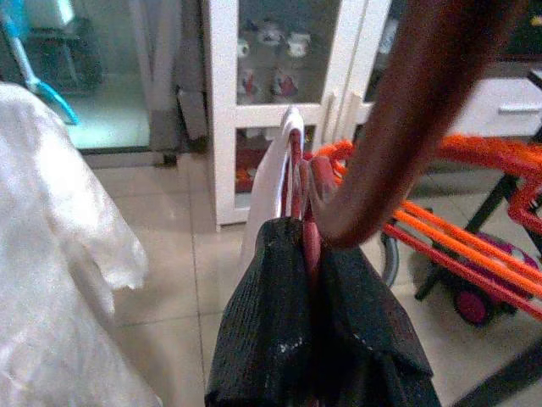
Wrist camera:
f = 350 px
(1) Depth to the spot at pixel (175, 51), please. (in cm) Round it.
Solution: 97 cm
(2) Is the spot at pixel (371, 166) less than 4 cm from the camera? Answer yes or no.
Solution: no
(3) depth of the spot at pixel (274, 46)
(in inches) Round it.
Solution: 32 in
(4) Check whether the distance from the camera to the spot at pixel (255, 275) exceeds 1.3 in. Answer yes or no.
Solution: yes
